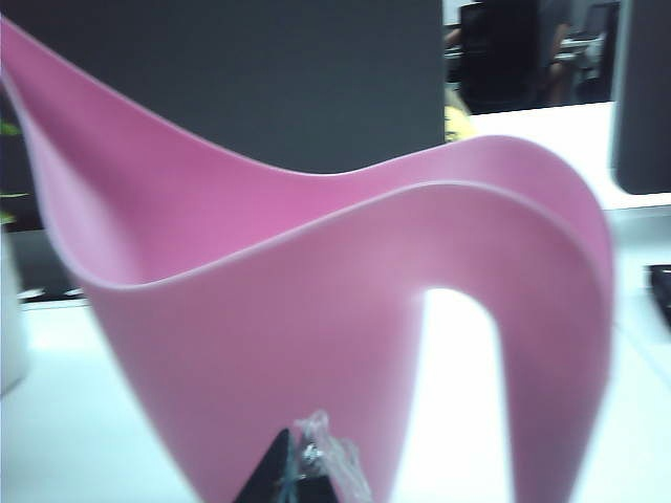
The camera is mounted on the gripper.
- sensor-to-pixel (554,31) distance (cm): 291
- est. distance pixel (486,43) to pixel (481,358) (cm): 302
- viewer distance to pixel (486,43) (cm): 295
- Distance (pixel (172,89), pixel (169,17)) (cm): 7
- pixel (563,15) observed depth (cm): 292
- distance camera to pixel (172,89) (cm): 55
